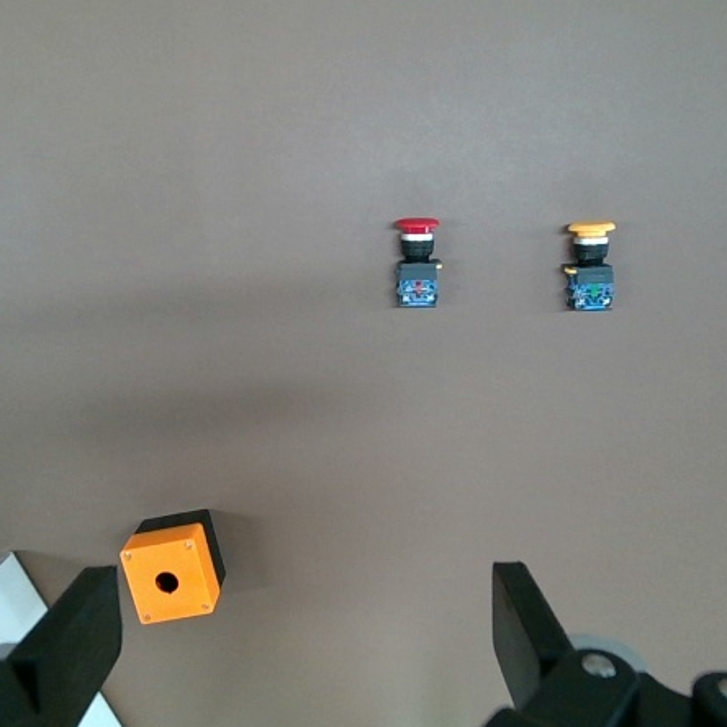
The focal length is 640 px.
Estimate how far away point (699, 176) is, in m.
0.562
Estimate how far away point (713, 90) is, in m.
0.547
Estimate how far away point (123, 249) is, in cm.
58.6
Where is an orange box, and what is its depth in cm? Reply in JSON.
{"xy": [171, 559], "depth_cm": 58.0}
